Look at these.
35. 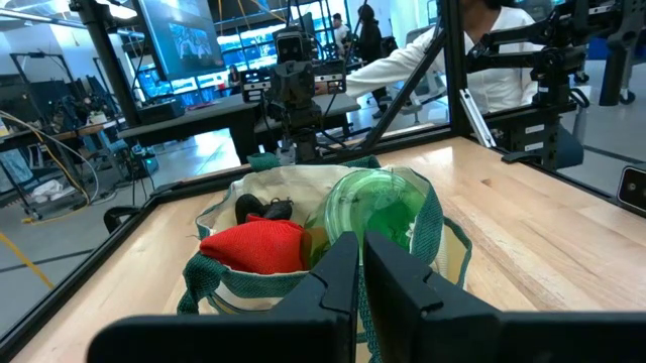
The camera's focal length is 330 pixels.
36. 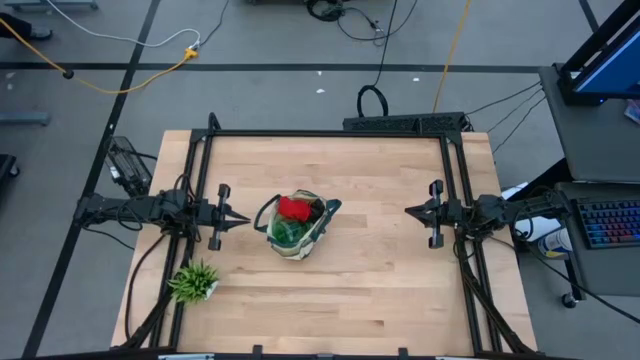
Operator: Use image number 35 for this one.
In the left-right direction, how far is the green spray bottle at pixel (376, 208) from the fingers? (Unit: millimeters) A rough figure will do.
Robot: right by 18 millimetres
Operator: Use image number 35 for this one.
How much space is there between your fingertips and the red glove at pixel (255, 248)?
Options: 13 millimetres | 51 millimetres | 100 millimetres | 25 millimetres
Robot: 100 millimetres
